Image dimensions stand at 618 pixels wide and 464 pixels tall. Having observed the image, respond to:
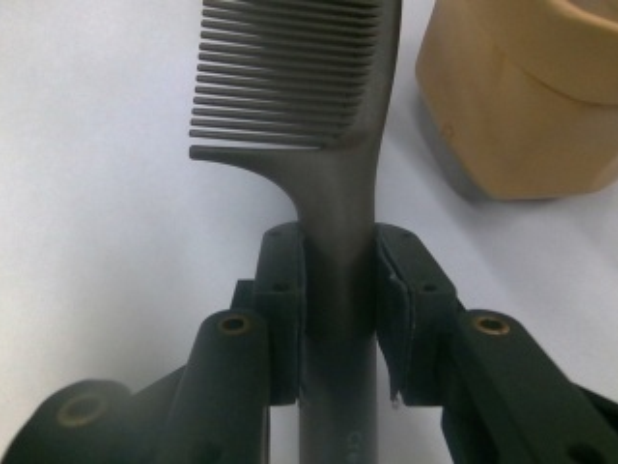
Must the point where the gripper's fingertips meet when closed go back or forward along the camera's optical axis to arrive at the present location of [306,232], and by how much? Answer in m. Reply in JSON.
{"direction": "back", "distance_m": 0.024}

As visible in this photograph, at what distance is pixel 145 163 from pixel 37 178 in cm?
4.8

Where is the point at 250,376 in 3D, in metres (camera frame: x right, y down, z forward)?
(-0.008, 0.020, 0.058)

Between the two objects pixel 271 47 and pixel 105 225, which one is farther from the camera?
pixel 105 225

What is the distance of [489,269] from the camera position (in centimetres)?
14.8

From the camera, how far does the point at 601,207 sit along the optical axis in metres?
0.151

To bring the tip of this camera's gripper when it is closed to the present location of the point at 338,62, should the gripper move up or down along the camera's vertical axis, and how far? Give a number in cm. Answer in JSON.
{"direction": "up", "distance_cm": 4.0}

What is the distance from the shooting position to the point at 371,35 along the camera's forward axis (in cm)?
8.4

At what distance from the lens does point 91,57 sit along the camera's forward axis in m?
0.189

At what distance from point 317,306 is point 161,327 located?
0.087m

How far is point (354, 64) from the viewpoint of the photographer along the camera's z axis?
0.084m

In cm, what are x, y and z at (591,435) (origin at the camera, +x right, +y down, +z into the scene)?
(3.2, 2.3, 4.7)

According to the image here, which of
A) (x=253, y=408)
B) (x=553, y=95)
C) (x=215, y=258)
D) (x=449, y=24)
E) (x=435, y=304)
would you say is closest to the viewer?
(x=253, y=408)

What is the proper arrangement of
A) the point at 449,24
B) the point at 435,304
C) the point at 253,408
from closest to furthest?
1. the point at 253,408
2. the point at 435,304
3. the point at 449,24

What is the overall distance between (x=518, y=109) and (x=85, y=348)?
163 mm

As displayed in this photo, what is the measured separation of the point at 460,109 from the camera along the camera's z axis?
0.134 metres

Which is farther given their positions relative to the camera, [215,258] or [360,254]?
[215,258]

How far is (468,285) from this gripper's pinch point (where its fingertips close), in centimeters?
6.2

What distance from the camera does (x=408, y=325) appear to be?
0.242ft

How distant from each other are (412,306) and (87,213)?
145 mm

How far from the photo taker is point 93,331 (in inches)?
6.09

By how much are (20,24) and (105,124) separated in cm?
7.8

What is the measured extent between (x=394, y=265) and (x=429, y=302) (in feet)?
0.039

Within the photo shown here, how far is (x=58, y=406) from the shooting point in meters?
0.055

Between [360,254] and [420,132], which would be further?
[420,132]

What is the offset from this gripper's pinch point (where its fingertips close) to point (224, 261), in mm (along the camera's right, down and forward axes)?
(-38, 5, 45)

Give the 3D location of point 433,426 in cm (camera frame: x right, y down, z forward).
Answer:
(3.9, 6.1, 13.3)
